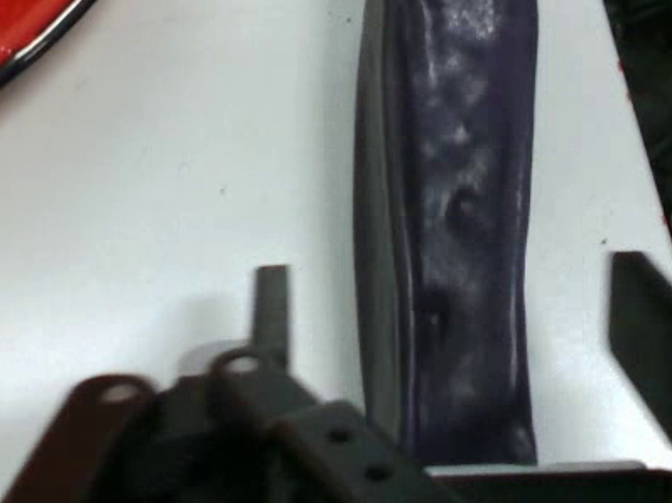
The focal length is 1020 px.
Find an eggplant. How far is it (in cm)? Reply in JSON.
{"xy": [453, 208], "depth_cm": 21.0}
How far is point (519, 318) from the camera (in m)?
0.21
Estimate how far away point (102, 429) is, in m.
0.13
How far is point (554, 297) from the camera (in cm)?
23.8
